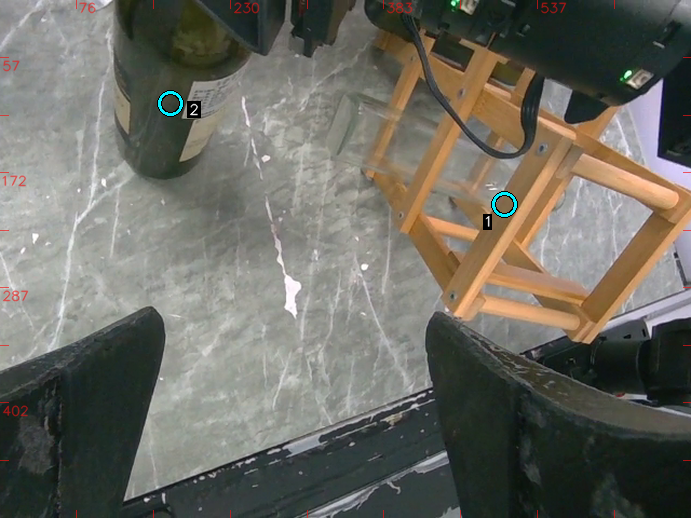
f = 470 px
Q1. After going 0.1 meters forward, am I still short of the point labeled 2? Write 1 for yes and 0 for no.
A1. 1

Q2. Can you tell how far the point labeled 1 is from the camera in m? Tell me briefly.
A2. The point labeled 1 is at a depth of 0.277 meters.

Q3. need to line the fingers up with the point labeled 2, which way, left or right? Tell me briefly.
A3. For alignment with the point labeled 2, the direction of travel is left.

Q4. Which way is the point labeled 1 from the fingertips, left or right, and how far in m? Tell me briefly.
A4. Laterally, the point labeled 1 lies away from the gripper tips by 0.119 meters right.

